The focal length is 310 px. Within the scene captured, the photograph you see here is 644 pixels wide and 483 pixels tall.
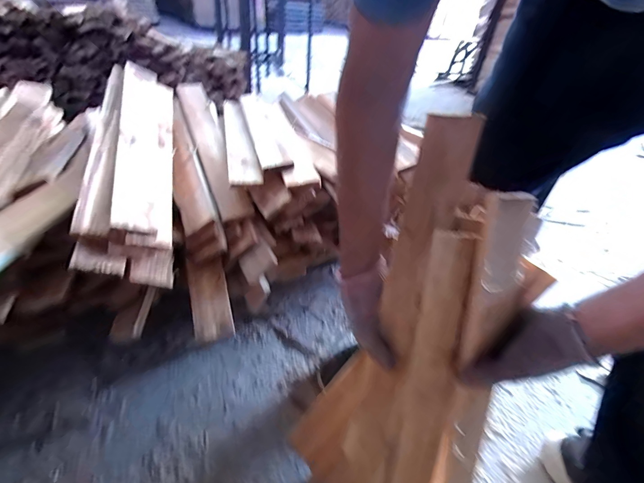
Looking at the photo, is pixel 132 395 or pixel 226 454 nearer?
pixel 226 454

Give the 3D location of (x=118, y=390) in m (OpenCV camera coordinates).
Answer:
(-0.406, 0.297, 0.623)

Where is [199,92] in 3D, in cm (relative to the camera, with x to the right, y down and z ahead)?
(-33.6, -40.7, 85.0)

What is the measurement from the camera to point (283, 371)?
0.70 m

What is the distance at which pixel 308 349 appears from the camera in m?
0.75

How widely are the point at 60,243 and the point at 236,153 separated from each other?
0.34m

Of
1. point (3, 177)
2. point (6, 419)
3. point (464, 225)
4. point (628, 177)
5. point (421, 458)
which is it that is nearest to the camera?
point (464, 225)

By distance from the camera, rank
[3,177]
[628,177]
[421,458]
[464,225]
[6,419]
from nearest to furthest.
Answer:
[464,225], [421,458], [3,177], [6,419], [628,177]

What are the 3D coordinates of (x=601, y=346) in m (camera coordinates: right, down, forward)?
(0.273, 0.103, 0.304)

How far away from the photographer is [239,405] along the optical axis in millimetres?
630

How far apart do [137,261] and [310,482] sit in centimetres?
46.9

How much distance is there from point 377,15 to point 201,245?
0.47 m

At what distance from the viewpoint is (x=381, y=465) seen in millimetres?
452

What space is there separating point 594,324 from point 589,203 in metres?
1.49

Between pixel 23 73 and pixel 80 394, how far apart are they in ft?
4.03

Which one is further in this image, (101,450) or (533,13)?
(101,450)

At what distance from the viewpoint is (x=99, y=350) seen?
628 millimetres

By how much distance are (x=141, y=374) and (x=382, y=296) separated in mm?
561

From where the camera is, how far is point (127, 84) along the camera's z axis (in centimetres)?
67.4

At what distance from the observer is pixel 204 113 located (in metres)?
0.80

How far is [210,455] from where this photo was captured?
1.814ft

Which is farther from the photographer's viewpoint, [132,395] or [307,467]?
[132,395]

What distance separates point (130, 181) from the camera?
495 mm
